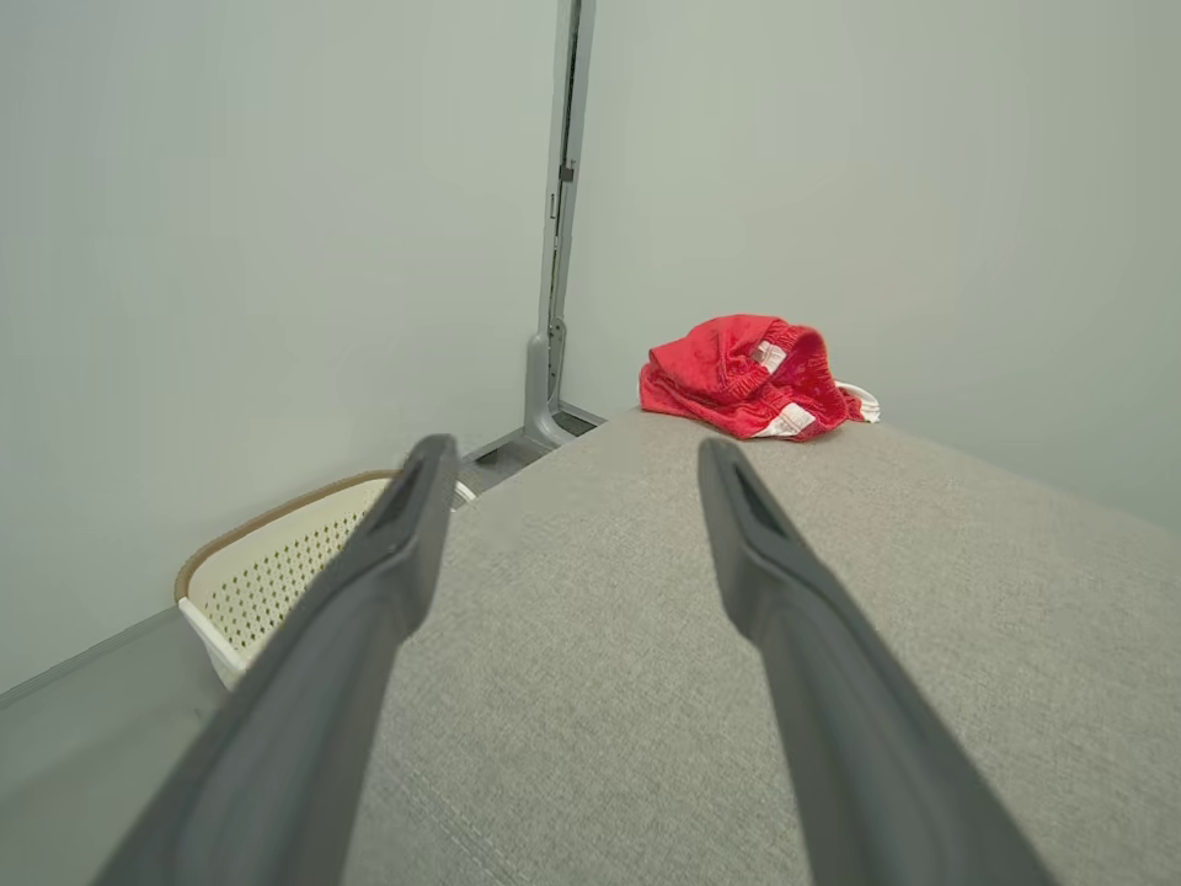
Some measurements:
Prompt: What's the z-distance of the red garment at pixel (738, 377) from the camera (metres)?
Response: Maybe 0.50 metres.

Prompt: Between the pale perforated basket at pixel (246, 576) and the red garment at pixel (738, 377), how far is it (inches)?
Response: 21 inches or so.

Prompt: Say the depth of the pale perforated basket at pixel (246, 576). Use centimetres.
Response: Depth: 64 centimetres.

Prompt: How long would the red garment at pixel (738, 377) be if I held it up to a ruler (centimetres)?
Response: I make the red garment at pixel (738, 377) about 17 centimetres.

